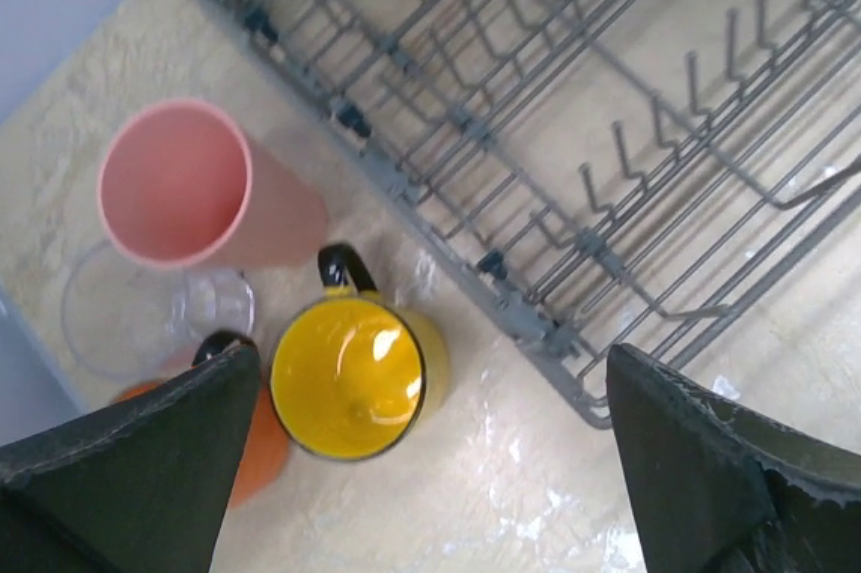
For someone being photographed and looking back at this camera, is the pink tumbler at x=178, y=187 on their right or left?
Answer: right
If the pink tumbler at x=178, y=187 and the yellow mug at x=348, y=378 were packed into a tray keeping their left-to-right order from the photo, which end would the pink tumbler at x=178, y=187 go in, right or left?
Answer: left
